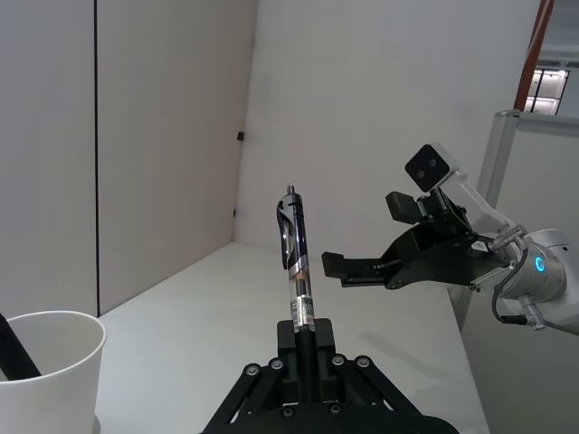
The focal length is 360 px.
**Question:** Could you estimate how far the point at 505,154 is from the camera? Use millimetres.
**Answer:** 650 mm

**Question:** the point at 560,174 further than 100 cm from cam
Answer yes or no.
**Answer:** no

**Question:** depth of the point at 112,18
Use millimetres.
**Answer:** 411 mm

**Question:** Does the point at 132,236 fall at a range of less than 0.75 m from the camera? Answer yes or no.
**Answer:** yes

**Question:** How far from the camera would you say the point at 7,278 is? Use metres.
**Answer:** 0.354 m

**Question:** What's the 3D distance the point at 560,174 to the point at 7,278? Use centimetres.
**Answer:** 83.3 cm

